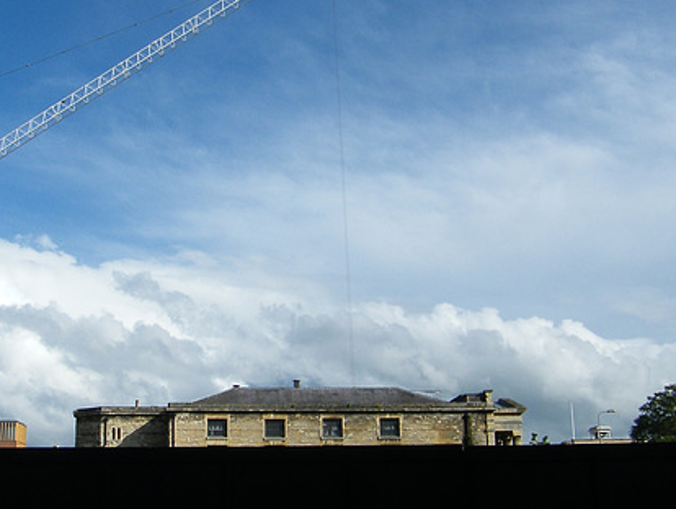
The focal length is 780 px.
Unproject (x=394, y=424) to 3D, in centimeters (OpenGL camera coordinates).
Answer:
(350, -1059, -4866)

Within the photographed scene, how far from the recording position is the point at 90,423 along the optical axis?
49229mm

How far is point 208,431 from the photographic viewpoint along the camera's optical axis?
48.1 metres

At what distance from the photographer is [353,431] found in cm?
4822

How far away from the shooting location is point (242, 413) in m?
48.3

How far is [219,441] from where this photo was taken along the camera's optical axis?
48.0m

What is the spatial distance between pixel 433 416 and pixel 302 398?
846 centimetres

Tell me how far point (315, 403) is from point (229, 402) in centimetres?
574

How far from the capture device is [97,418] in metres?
49.0

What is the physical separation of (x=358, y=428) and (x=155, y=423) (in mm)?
12661

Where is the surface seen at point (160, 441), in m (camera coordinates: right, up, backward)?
(-11.03, -11.61, -48.71)

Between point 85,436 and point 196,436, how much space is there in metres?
7.44

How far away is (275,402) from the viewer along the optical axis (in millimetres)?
50286

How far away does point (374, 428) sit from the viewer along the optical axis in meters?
48.2

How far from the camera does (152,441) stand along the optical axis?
159 ft

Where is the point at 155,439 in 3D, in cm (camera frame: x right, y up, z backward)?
(-1132, -1149, -4865)
